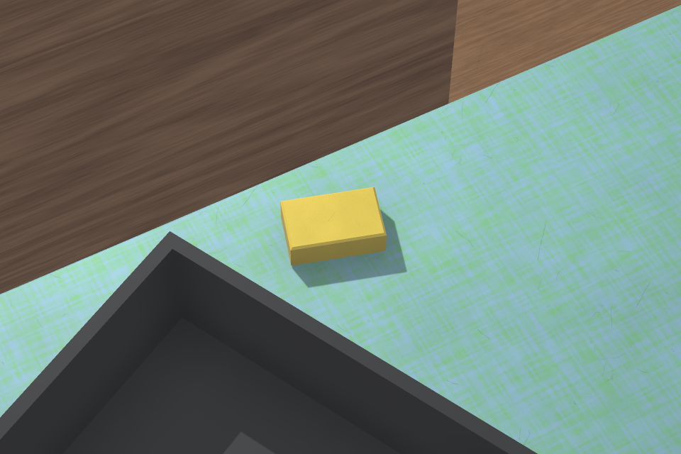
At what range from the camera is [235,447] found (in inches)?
36.82

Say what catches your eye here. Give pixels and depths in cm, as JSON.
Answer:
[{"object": "block", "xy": [333, 225], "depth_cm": 99.8}]

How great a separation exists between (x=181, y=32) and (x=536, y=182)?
0.456m

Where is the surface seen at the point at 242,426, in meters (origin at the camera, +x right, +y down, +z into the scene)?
(-0.054, 0.110, 0.942)

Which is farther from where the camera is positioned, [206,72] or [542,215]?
[206,72]

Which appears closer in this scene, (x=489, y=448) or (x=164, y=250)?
(x=489, y=448)

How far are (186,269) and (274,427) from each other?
100mm

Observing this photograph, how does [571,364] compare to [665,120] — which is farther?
[665,120]

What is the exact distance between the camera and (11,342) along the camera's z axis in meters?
0.975

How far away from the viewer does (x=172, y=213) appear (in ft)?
5.222

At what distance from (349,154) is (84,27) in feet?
1.210

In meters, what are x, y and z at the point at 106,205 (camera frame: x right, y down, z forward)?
(-0.210, -0.019, 1.530)

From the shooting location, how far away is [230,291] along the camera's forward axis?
0.915 m

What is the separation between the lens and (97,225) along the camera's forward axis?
1.547 meters

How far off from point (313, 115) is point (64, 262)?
266 millimetres

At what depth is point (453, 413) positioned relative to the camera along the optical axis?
86.7 cm

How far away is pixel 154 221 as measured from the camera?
1587mm

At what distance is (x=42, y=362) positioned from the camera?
3.175 ft
